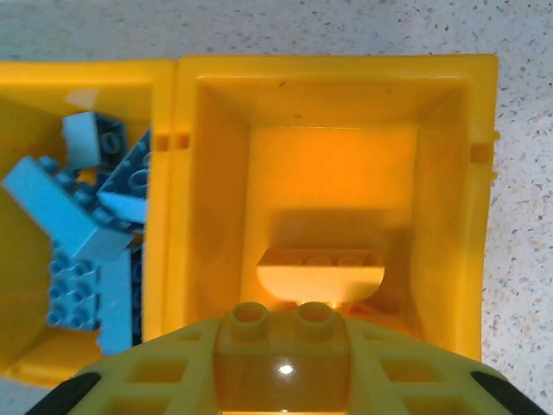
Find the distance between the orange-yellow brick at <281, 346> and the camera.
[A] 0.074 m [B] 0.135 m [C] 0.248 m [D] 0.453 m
[A]
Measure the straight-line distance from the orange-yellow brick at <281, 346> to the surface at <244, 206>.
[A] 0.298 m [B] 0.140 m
[B]
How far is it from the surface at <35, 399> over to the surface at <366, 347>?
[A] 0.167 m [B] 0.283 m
[B]
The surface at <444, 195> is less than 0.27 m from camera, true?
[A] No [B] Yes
[B]
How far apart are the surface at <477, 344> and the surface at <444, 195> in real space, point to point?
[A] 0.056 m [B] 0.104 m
[A]
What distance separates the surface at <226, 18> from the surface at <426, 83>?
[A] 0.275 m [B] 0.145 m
[B]
